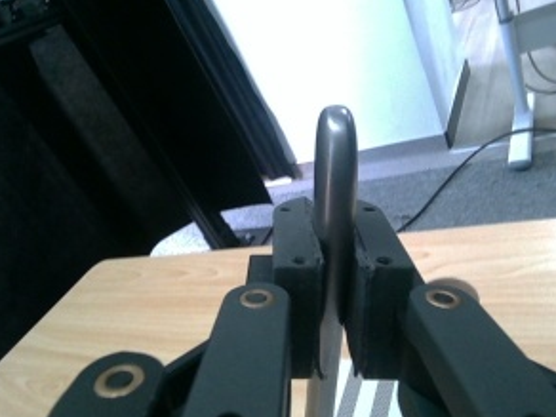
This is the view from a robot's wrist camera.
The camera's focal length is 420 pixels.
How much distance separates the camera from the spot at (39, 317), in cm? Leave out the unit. 125.6
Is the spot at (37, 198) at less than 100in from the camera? yes
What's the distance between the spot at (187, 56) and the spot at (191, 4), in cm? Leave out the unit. 59.1
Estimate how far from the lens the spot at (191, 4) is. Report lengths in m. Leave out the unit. 1.723
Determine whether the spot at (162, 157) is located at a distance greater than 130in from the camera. no
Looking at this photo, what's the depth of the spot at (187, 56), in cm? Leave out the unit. 127.6
